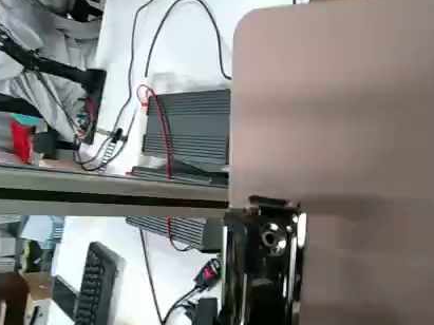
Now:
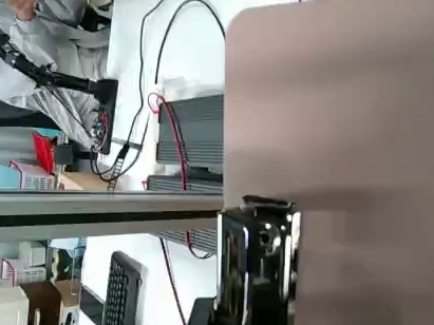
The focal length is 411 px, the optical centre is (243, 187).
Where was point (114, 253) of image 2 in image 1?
[92, 244]
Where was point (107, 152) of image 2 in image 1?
[90, 142]
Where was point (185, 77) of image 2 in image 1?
[176, 72]
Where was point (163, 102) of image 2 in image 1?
[152, 95]
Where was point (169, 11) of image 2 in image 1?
[163, 6]
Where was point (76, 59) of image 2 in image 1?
[63, 48]
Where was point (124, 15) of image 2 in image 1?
[117, 6]
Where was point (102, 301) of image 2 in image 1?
[76, 292]
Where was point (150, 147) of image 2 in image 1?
[136, 138]
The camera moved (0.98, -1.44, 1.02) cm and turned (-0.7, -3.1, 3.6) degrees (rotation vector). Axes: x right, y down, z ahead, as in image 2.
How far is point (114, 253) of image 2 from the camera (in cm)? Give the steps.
Same point in image 1: (92, 244)
Lens distortion: small
With the camera's turn undone = (92, 244) rotated by (0.7, 3.1, -3.6) degrees = (121, 246)
Parallax in x = 121 - 114 = 7 px, too small to triangulate
Estimated depth ≈ 102.8 cm
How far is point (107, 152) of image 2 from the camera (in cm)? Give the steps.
Same point in image 1: (90, 142)
Lens distortion: small
With the camera's turn undone = (90, 142) rotated by (0.7, 3.1, -3.6) degrees = (112, 147)
Parallax in x = 112 - 107 = 5 px, too small to triangulate
Estimated depth ≈ 109.1 cm
